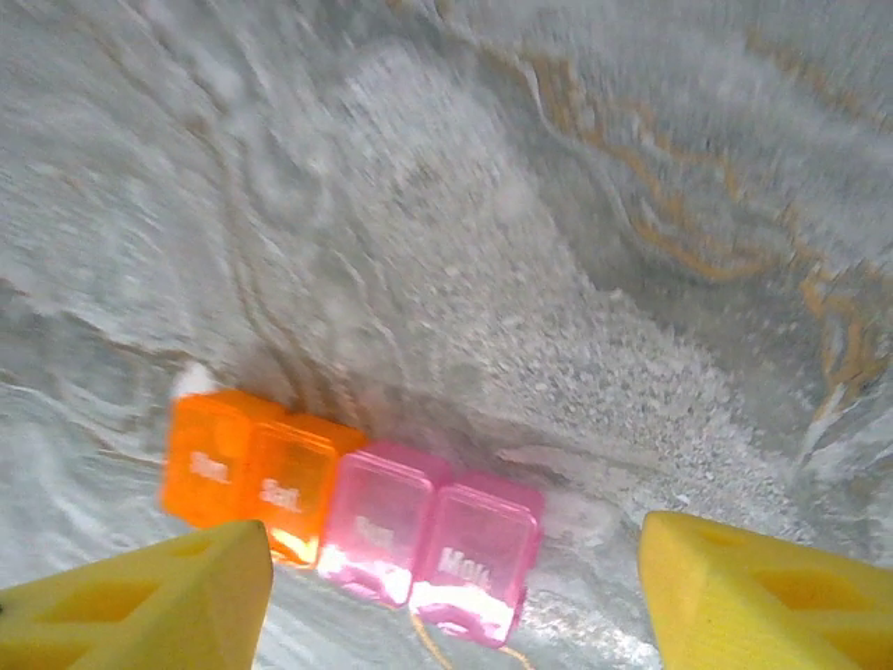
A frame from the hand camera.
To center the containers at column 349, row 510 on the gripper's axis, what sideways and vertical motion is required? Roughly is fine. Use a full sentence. The alignment correction needed for the containers at column 349, row 510 in the gripper's own frame is 0.03 m left and 0.04 m down.
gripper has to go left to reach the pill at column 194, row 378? Yes
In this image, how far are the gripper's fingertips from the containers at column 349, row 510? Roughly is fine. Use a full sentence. The straight-line distance between the gripper tips and the containers at column 349, row 510 is 0.07 m.
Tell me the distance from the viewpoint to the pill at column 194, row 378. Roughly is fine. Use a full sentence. The range from the camera to the pill at column 194, row 378 is 0.19 m.
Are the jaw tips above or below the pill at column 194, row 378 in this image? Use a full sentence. The jaw tips appear below the pill at column 194, row 378 in the image.
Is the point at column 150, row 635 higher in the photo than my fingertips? No.
